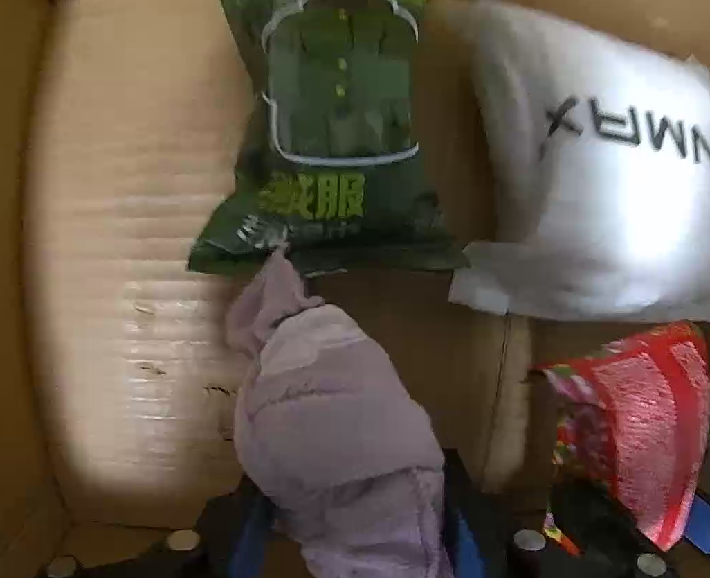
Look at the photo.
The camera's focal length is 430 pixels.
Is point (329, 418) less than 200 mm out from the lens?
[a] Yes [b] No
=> [a] Yes
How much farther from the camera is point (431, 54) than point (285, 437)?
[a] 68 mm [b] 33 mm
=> [b] 33 mm
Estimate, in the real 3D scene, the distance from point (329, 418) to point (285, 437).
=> 11 mm.
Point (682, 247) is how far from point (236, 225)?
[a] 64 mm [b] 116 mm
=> [b] 116 mm
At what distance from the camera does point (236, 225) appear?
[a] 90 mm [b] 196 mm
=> [a] 90 mm
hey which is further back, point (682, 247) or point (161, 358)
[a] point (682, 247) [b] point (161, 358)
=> [b] point (161, 358)
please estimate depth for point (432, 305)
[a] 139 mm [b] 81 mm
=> [a] 139 mm
